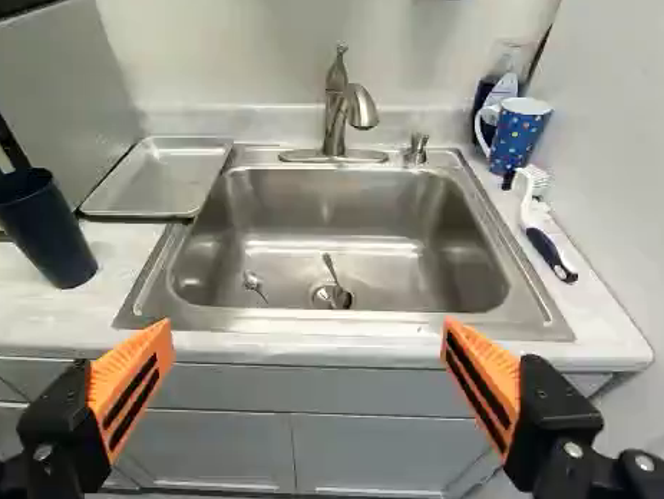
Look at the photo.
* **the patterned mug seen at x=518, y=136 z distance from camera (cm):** 69.4
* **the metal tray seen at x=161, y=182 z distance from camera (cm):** 70.3
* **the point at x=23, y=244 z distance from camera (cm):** 41.9
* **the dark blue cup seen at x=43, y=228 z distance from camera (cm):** 41.6
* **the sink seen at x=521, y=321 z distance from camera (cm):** 48.4
